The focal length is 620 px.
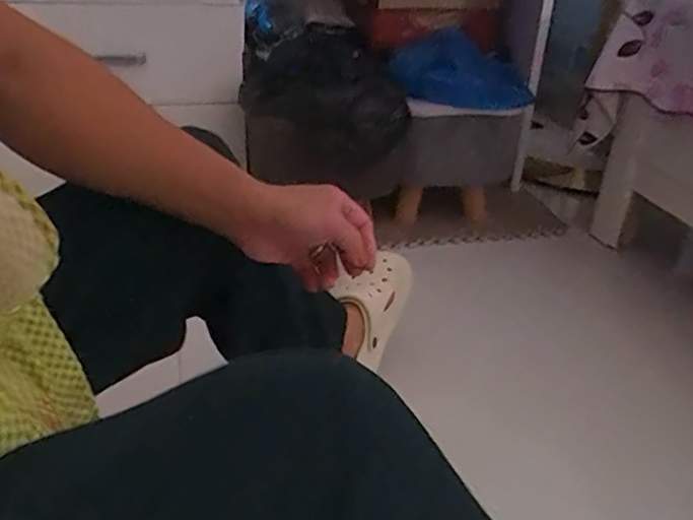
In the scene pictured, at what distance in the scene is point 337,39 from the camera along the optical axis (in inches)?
43.21

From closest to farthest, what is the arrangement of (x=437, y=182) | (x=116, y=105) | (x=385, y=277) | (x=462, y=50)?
(x=116, y=105), (x=385, y=277), (x=462, y=50), (x=437, y=182)

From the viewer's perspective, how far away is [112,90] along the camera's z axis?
1.376 feet

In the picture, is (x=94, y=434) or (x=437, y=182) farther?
(x=437, y=182)

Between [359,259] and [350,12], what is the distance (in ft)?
2.685

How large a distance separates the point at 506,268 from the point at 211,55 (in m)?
0.671

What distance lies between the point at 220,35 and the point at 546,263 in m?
0.704

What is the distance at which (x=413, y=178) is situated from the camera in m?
1.154

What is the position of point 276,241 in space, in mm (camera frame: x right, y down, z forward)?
(-51, -14, 453)

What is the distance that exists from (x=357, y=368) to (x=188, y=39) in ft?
3.317

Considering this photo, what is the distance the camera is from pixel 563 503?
3.047 ft

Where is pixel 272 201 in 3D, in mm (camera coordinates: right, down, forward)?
(-55, -43, 454)

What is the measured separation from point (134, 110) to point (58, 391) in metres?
0.202

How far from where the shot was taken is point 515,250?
1132 millimetres

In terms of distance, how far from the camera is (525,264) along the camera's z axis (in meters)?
1.096

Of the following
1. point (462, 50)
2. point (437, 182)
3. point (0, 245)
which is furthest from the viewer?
point (437, 182)

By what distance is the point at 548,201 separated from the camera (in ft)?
4.210

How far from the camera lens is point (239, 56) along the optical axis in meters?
1.102

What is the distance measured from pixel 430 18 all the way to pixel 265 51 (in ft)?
1.016

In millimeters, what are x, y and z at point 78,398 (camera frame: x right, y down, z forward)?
(-189, 98, 435)

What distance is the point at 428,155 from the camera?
1.112 m

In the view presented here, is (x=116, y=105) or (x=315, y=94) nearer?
(x=116, y=105)

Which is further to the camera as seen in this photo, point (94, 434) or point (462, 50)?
point (462, 50)
